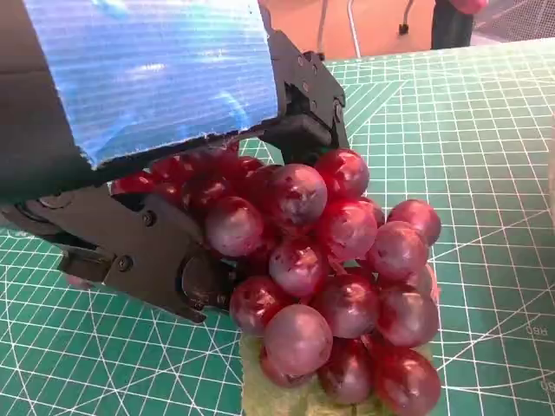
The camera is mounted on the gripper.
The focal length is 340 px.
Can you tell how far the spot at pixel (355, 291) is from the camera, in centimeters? roughly 9.4 centimeters
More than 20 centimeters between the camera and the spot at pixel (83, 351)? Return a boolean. false
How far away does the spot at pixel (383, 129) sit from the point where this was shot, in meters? roughly 0.206 meters
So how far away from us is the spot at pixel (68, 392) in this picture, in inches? roughly 5.2 inches
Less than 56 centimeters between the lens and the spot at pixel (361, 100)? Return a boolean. true
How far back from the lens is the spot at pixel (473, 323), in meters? roughly 0.120 meters
